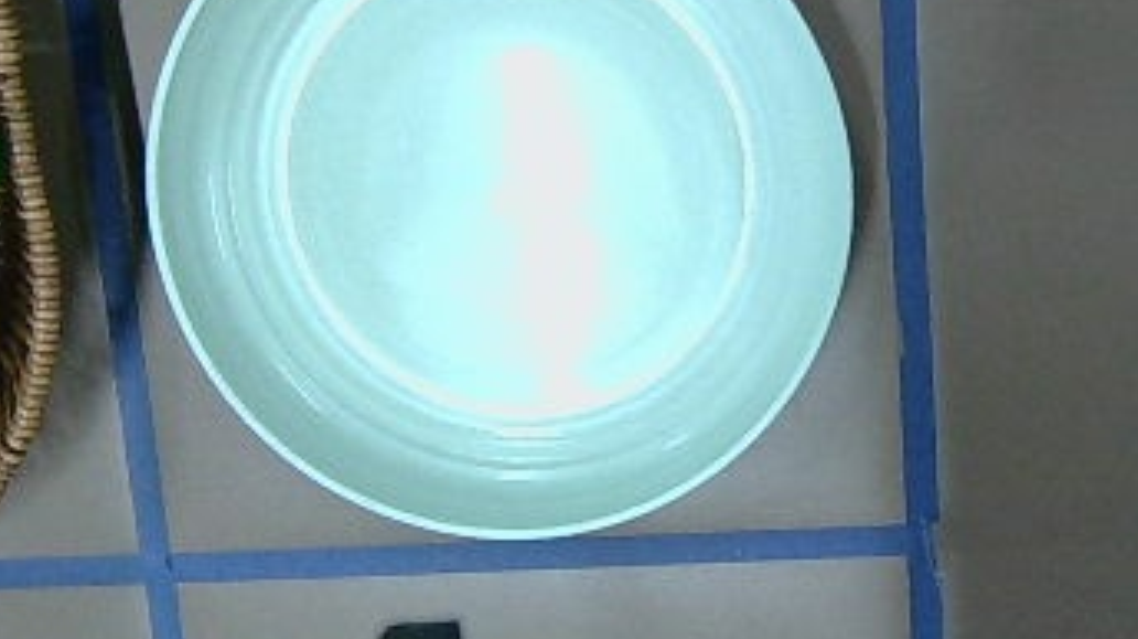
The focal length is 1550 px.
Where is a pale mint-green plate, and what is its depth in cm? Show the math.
Position in the image: (497, 144)
Opposite edges: (150, 185), (848, 185)
Size in the image = 848 - 150 = 698 px
Physical size ~ 19.3 cm
Distance from the camera = focal length * physical size / size in the image = 1550 * 19.3 / 698 = 42.9 cm
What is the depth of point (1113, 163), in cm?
44.2
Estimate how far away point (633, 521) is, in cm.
46.9
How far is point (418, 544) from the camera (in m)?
0.474
